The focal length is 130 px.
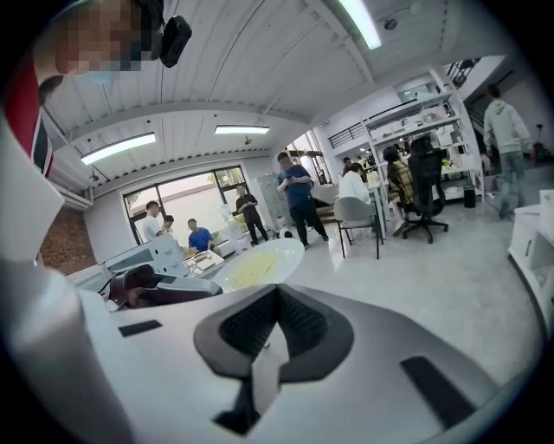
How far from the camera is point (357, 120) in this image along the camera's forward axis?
3435 mm

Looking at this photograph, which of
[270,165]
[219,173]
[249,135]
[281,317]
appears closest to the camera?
[281,317]

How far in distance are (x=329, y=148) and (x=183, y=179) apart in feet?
16.156

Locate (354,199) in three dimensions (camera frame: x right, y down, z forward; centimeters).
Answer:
(66.8, -15.9, 105.7)

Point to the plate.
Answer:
(257, 264)

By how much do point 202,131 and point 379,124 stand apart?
10.978ft

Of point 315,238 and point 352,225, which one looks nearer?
point 352,225

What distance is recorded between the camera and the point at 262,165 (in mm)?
4026

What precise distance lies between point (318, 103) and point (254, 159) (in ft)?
7.830

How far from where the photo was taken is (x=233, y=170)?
145.68 inches

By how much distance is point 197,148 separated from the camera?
250.7 cm

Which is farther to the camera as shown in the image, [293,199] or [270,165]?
[270,165]

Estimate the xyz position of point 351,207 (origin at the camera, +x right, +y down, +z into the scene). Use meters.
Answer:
(0.664, -0.093, 1.098)

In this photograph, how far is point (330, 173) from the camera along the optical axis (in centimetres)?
473.8

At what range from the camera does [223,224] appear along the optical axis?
3.345m

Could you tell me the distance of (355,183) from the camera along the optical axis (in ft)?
4.133

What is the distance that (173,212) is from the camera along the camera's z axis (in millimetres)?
2633

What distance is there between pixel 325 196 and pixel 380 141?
199.6 centimetres
